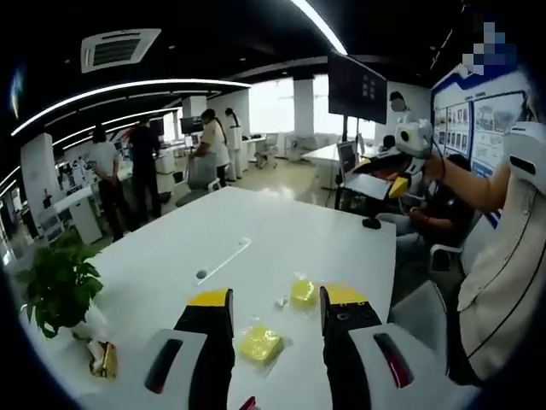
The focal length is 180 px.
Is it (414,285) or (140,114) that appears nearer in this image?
(414,285)

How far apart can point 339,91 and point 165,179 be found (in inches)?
198.25

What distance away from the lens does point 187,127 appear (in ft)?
10.134

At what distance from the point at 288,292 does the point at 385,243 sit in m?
0.484

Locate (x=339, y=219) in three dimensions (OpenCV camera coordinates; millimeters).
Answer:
(320, 76, 875)

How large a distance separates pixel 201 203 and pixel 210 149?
1328 millimetres

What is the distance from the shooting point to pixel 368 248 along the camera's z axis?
2.184 ft

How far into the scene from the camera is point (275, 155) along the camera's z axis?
5.141 m

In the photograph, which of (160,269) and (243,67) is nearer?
(160,269)

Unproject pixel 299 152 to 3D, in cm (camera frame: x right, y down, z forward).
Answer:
(63.2, -147.6, 493.4)

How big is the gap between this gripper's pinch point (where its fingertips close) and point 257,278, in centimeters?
48.3

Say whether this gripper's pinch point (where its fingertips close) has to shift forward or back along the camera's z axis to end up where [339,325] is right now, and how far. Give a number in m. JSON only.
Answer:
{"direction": "back", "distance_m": 0.060}

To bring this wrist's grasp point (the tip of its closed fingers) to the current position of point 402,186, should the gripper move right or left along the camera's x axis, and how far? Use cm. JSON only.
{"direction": "right", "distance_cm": 22.1}

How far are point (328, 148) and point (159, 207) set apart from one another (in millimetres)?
3117

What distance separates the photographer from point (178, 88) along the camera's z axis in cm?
413.9

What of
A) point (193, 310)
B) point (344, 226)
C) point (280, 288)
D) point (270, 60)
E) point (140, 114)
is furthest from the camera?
point (140, 114)

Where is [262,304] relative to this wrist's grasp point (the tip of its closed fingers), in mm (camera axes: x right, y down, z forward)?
(-39, 238, 343)

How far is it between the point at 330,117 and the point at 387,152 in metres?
4.750

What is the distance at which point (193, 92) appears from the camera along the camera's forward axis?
4.922 metres

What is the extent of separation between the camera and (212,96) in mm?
5779

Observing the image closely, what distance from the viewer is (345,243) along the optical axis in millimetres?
701

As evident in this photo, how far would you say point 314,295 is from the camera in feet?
1.493

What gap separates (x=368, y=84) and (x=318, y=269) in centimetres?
102.9

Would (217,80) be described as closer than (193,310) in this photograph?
No

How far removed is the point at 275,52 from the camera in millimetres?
2888

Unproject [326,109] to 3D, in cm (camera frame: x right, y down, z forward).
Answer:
(135.6, -259.0, 432.1)

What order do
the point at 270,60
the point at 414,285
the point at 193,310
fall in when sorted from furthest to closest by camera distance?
1. the point at 270,60
2. the point at 414,285
3. the point at 193,310
